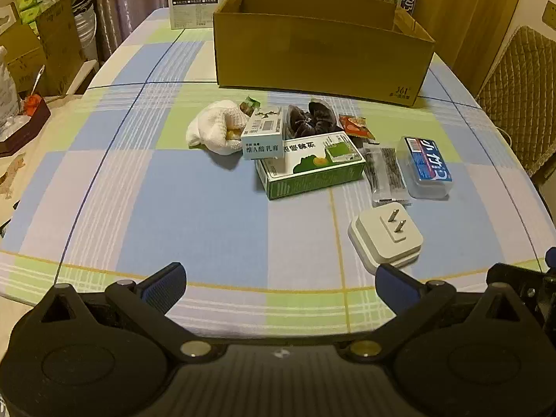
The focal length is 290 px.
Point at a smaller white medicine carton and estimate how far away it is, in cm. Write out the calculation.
Position in the image: (262, 135)
Endpoints: (242, 133), (282, 133)
Size in the image = 282 − 242 = 40 px
Real size ≈ 3.9 cm
Distance = focal length × real size ÷ size in the image = 290 × 3.9 ÷ 40 = 28.3 cm
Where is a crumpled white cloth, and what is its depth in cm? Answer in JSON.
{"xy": [213, 131], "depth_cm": 31.0}
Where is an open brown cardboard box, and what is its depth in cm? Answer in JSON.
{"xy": [320, 57], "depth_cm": 39.8}
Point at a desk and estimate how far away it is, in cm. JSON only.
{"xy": [196, 197], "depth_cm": 31.0}
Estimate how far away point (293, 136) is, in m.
0.361
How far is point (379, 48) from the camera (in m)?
0.375
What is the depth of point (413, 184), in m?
0.343
